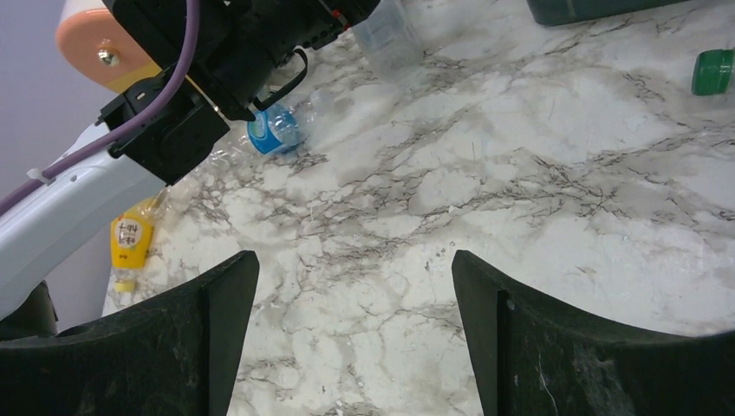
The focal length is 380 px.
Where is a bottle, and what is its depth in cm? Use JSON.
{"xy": [712, 67], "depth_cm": 26.5}
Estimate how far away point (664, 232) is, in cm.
29.7
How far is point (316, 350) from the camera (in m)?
0.458
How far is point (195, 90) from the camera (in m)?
0.288
